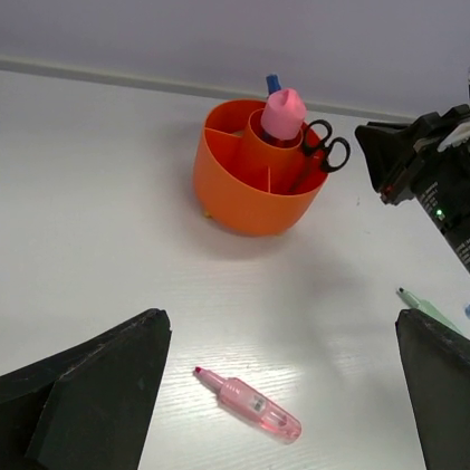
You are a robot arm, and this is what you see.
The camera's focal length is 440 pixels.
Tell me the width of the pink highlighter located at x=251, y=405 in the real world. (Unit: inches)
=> 1.2 inches wide.
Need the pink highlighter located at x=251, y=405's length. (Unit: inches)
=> Roughly 4.7 inches at its longest.
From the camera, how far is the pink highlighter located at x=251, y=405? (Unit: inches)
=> It's about 16.3 inches away.
